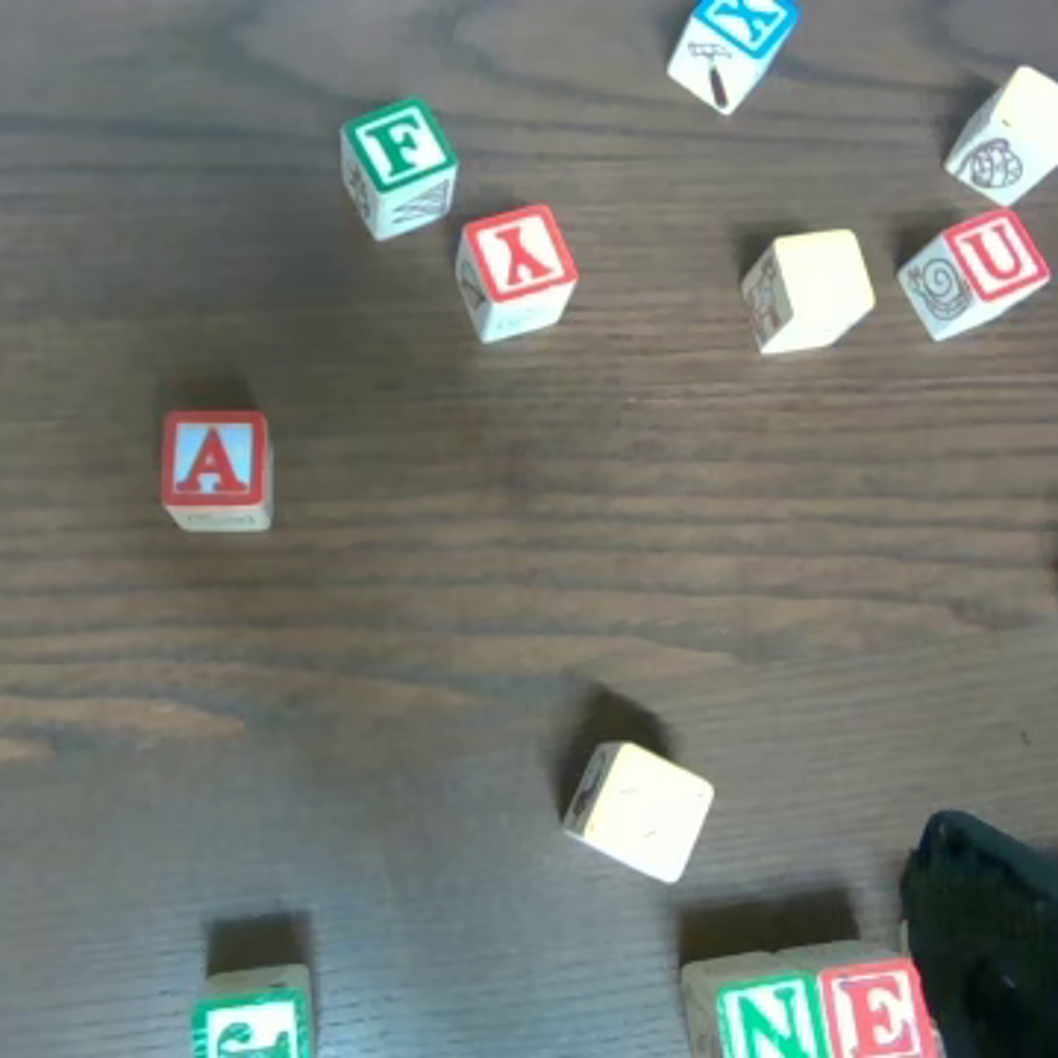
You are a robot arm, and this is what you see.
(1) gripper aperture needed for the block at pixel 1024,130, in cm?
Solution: Looks like 3.4 centimetres.
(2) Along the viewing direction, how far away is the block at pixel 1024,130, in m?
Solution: It's about 0.342 metres away.
